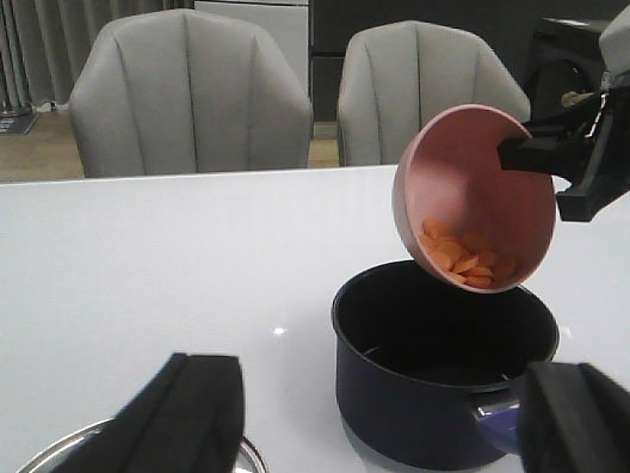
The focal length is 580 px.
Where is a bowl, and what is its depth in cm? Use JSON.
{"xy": [475, 214], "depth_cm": 45.0}
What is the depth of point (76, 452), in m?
0.07
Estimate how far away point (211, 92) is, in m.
1.26
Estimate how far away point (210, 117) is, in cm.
127.4
